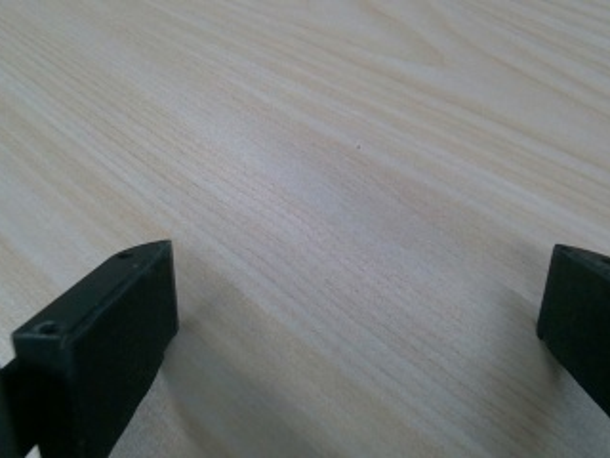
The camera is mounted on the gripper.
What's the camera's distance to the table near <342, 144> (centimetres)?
12.6
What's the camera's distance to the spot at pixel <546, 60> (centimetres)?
14.2
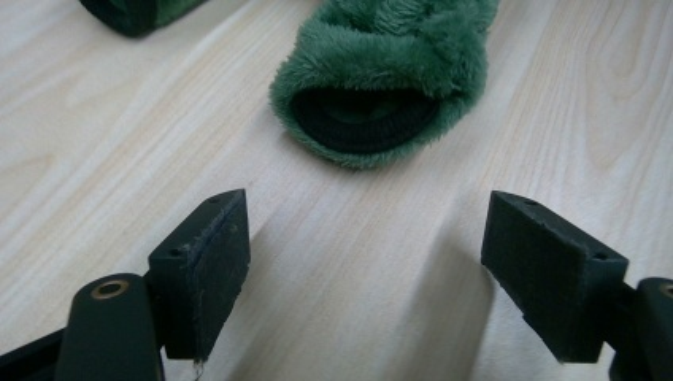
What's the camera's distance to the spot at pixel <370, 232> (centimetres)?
11.0
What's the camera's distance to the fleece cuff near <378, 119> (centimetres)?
11.2
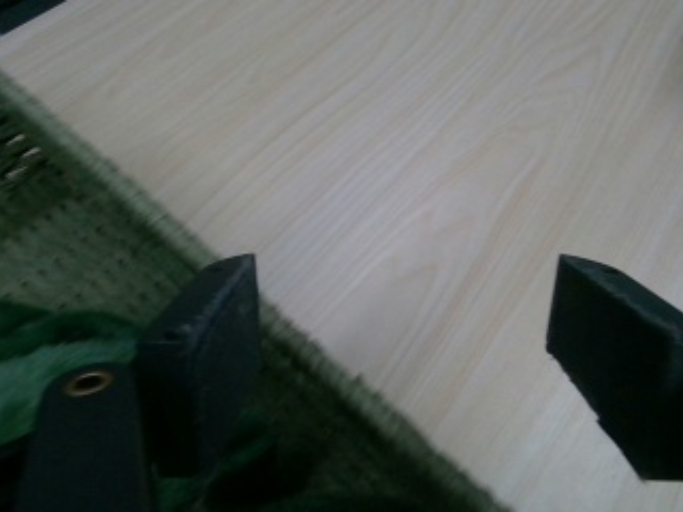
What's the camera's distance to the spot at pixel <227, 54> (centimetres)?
34.8
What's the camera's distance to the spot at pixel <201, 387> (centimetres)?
7.1
